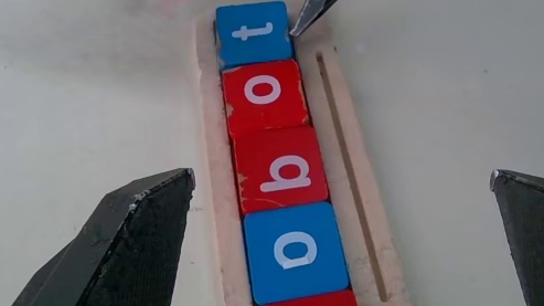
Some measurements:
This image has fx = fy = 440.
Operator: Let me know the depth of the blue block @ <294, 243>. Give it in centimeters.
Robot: 14.5 cm
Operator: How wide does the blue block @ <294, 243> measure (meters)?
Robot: 0.031 m
